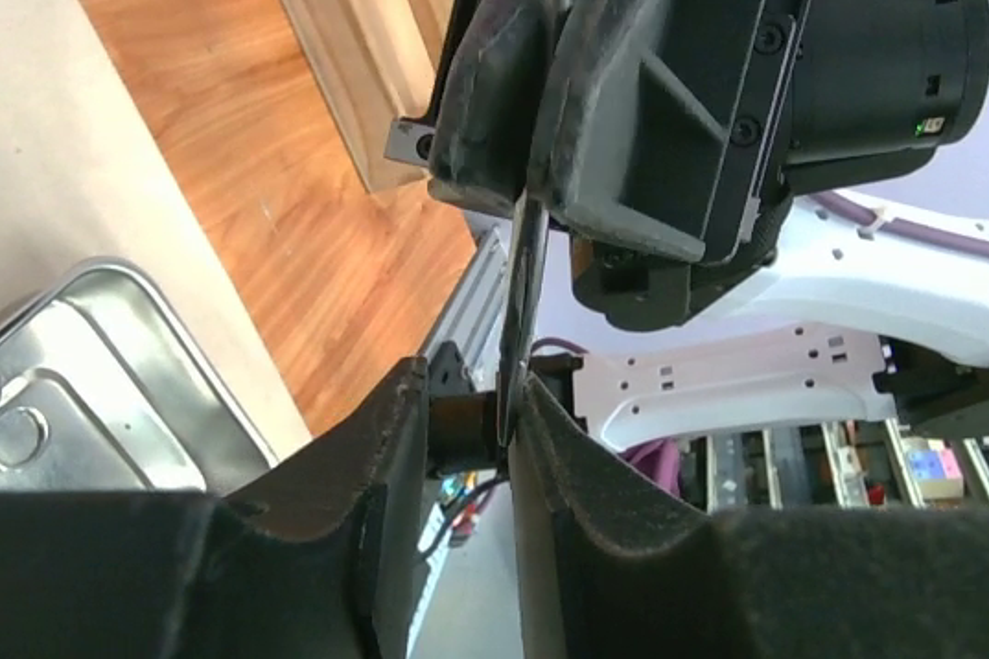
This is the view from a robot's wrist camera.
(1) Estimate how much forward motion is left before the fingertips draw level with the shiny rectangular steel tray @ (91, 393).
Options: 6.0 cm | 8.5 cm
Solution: 8.5 cm
